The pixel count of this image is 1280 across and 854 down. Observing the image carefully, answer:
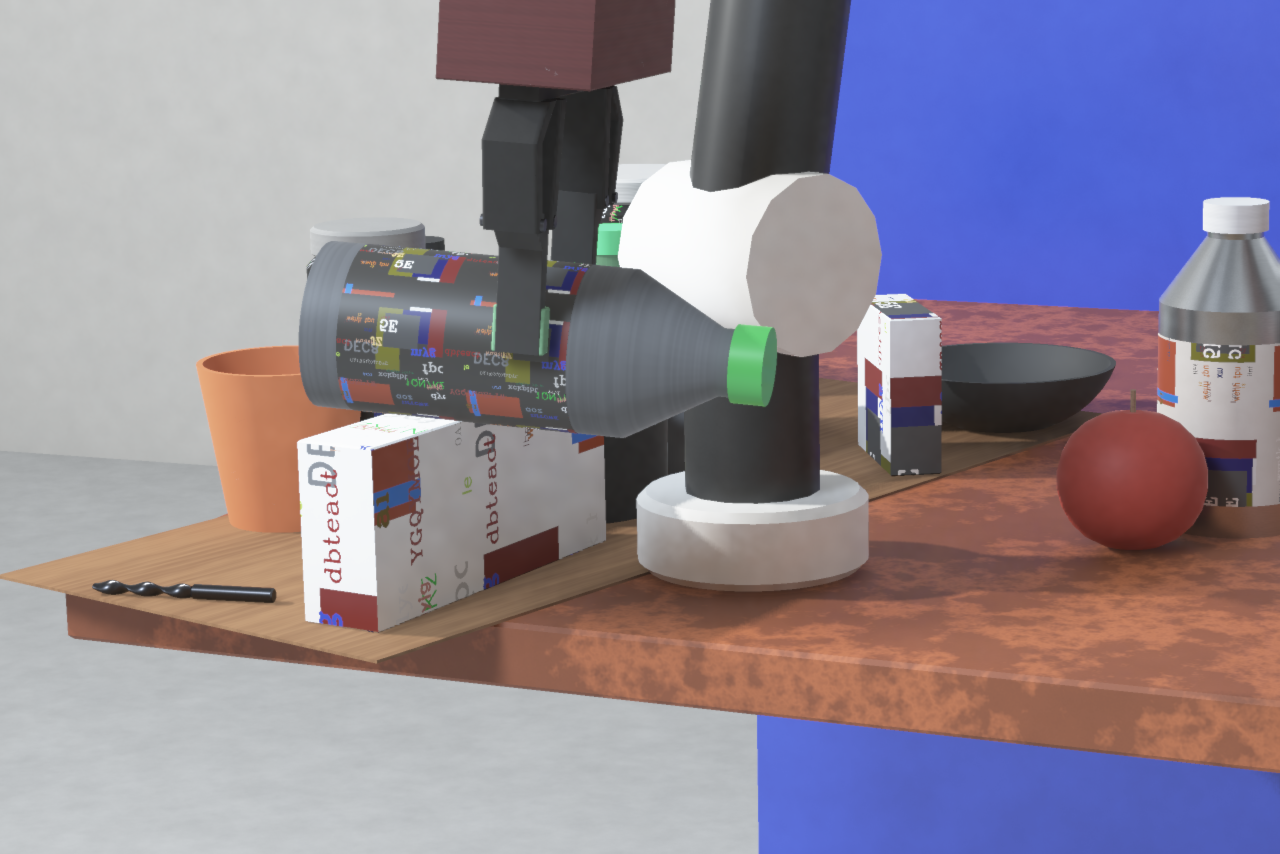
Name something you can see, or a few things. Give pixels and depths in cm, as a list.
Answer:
- box (900, 386): 150.6 cm

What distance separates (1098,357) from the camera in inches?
65.00

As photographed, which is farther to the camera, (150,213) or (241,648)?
(150,213)

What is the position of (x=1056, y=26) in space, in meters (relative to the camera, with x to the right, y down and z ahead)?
(0.276, -0.266, 1.984)

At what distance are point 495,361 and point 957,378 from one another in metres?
0.61

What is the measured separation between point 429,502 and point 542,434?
3.49 inches

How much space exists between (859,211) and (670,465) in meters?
0.25

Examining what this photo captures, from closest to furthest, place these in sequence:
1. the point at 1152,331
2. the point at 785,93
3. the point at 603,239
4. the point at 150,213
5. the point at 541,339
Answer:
the point at 541,339 < the point at 785,93 < the point at 603,239 < the point at 1152,331 < the point at 150,213

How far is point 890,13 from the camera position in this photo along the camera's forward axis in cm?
203.0

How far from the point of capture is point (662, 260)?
4.274 feet

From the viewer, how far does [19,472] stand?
5092 mm

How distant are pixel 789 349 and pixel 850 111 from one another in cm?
79.8

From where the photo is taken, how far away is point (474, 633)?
49.97 inches

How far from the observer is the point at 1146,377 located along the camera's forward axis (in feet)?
5.80

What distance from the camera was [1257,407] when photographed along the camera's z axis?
136.7 centimetres

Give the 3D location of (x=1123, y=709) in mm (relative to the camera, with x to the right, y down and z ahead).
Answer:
(187, 109, 1156)

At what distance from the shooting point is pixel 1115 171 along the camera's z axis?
6.519ft

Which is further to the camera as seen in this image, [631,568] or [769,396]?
[631,568]
